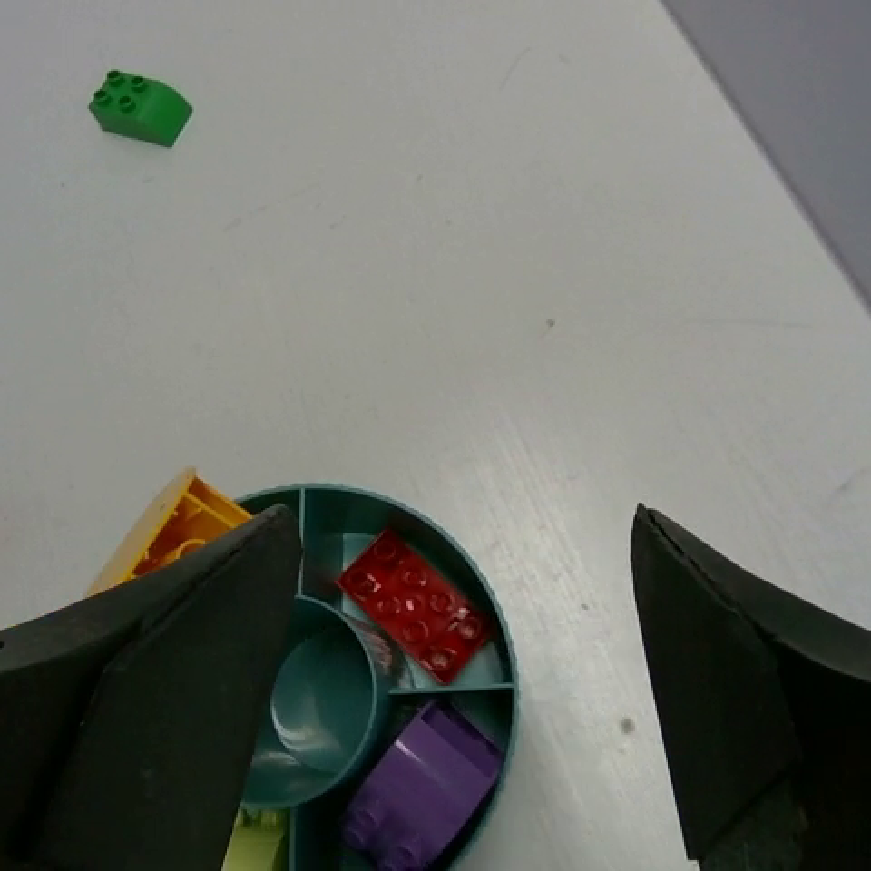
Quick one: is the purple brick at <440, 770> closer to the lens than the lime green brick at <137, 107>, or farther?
closer
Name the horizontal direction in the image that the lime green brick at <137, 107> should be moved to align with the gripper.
right
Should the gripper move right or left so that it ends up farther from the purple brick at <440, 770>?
right
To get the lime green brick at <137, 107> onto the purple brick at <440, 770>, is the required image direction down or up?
down
